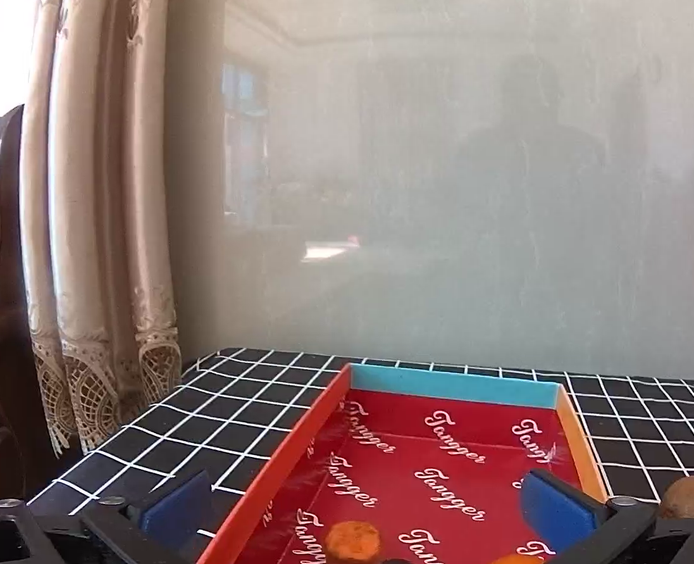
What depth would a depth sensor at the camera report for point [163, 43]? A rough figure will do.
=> 53 centimetres
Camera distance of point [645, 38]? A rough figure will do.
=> 44 centimetres
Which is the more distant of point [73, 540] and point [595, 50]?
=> point [595, 50]
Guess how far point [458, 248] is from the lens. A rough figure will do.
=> 54 centimetres
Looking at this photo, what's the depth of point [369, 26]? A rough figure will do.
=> 53 centimetres
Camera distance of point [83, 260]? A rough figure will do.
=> 51 centimetres
